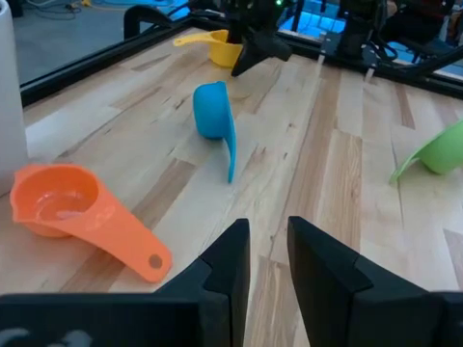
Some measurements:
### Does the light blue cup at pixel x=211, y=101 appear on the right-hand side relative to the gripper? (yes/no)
no

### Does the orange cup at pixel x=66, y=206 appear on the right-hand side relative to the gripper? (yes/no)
no

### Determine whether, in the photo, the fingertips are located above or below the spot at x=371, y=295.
The fingertips appear above the spot at x=371, y=295 in the photo.

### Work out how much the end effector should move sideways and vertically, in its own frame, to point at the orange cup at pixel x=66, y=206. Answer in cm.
It's 15.4 centimetres left and 5.6 centimetres down.

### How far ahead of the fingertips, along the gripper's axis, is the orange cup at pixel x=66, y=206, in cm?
Close to 13.6 centimetres.

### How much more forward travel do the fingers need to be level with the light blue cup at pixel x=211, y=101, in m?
0.256 metres in the pointing direction.

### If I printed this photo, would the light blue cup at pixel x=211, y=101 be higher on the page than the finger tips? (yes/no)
Yes.

